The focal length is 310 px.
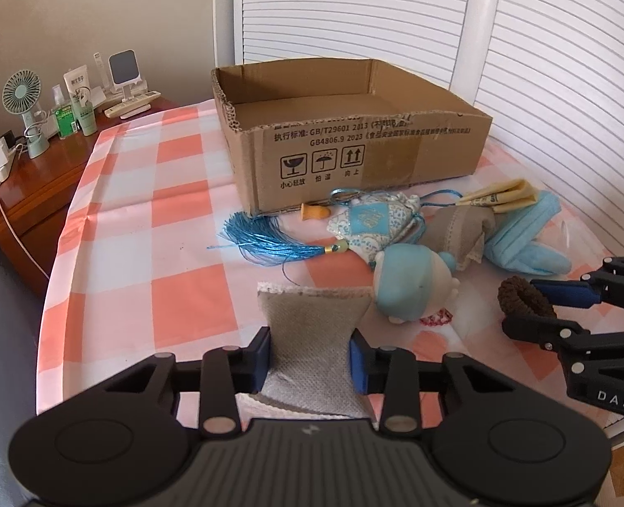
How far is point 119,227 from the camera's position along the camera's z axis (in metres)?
0.23

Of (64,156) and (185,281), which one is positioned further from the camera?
(64,156)

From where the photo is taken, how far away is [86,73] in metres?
0.42

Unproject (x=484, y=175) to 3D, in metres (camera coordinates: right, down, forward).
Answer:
(0.202, -0.092, 0.313)

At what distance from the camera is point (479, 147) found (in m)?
0.28

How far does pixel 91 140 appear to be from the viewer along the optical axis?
48.0cm

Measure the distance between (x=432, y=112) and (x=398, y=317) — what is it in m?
0.17

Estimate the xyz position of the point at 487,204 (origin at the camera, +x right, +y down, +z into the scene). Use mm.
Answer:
(145, -41, 223)

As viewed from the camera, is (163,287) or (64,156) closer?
(163,287)

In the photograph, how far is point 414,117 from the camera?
224mm

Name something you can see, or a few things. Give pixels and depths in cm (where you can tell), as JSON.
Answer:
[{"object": "tasselled sachet", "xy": [367, 223], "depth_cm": 22.2}, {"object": "yellow cloth", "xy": [499, 194], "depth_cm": 21.1}, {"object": "blue-white plush toy", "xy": [409, 281], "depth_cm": 16.1}, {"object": "wooden nightstand", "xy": [36, 182]}, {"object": "open cardboard box", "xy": [355, 148], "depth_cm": 22.8}, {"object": "grey fabric pouch", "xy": [309, 314], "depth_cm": 14.1}]

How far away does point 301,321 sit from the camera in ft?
0.46

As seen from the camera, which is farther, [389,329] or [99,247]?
[99,247]

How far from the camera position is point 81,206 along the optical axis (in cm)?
24.7

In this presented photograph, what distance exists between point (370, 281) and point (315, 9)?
715mm

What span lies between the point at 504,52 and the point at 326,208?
0.42 meters

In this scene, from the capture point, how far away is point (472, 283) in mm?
208

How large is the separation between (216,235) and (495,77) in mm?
489
